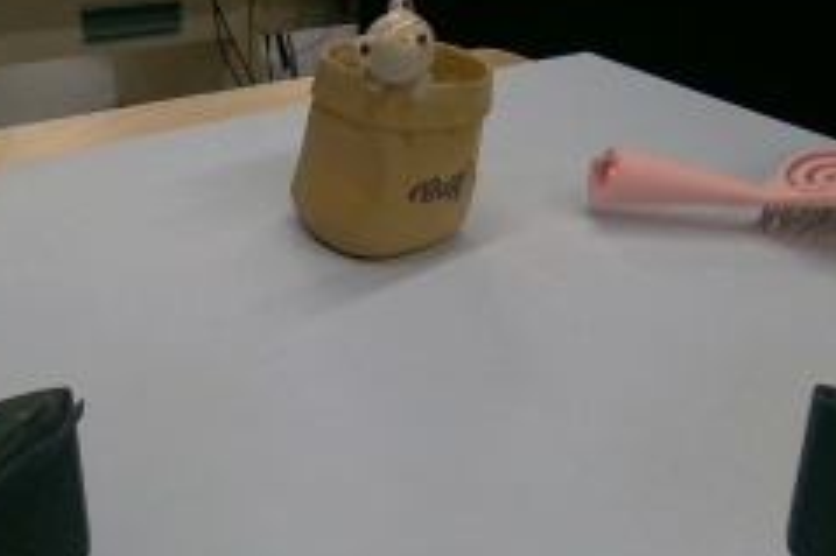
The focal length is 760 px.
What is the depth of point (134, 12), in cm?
146.2
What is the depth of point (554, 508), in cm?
23.4
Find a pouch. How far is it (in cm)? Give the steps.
Location: (393, 148)
Edge pixels: (368, 256), (418, 16)
Apparent size = sqrt((418 - 368)**2 + (256 - 16)**2) = 245 px
True size ~ 9.8 cm
Depth = focal length * true size / apparent size = 760 * 9.8 / 245 = 30.4 cm
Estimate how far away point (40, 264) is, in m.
0.311
